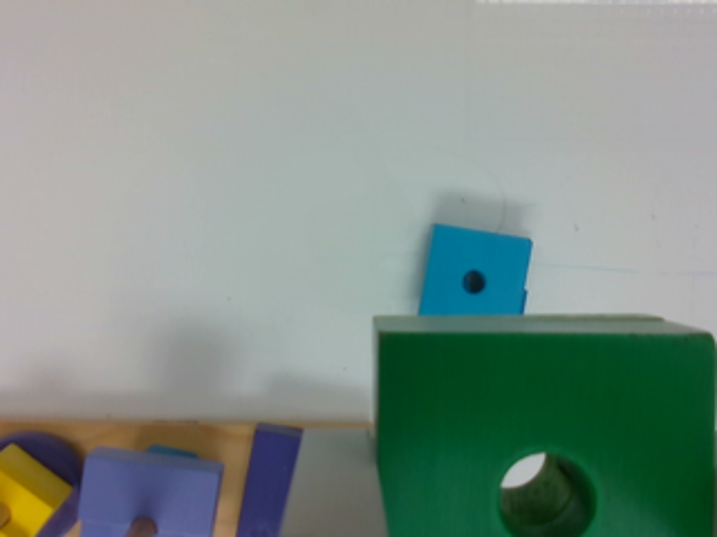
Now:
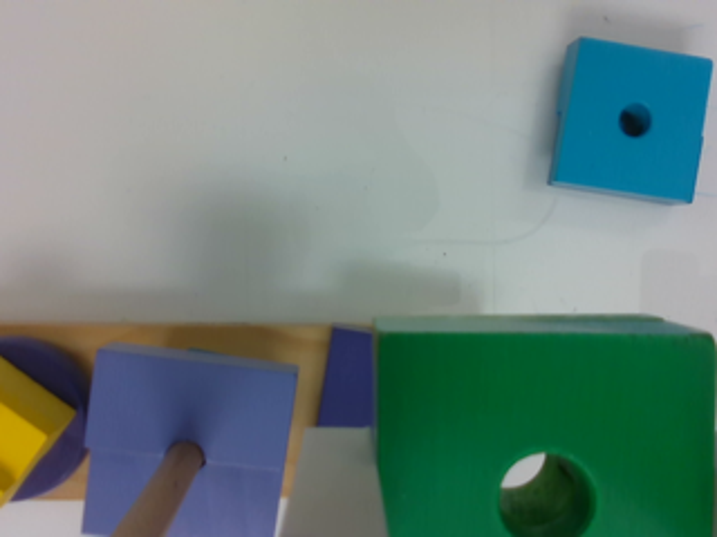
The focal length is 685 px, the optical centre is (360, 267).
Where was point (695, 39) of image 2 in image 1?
[528, 215]
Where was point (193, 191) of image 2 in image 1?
[161, 322]
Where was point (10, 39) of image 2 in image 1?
[30, 213]
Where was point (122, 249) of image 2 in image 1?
[108, 364]
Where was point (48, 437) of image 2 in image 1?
[52, 509]
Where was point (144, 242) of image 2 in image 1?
[124, 359]
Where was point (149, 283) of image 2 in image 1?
[127, 389]
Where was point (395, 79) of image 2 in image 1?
[309, 243]
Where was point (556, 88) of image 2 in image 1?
[426, 250]
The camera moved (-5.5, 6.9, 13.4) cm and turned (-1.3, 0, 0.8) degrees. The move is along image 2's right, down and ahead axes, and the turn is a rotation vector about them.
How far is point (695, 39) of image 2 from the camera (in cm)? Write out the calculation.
In image 1: (528, 215)
Lens distortion: small
With the camera's turn undone = (528, 215) rotated by (1.3, 0, -0.8) degrees = (527, 197)
Parallax in x = 527 - 695 = -168 px
Pixels from centre = 527 - 360 = 167 px
Depth = (focal length * move right - pixels from centre * move ahead) / parallax = (685 * (-5.5) - 167 * 13.4) / (-168) = (-3767.5 - 2237.8) / (-168) = -6005.3 / (-168) = 35.7 cm
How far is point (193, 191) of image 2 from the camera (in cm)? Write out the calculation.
In image 1: (161, 322)
Lens distortion: small
With the camera's turn undone = (161, 322) rotated by (1.3, 0, -0.8) degrees = (162, 309)
Parallax in y = 309 - 191 = 118 px
Pixels from centre = 309 - 267 = 42 px
Depth = (focal length * move down - pixels from centre * move ahead) / parallax = (685 * 6.9 - 42 * 13.4) / 118 = (4726.5 - 562.8) / 118 = 4163.7 / 118 = 35.3 cm
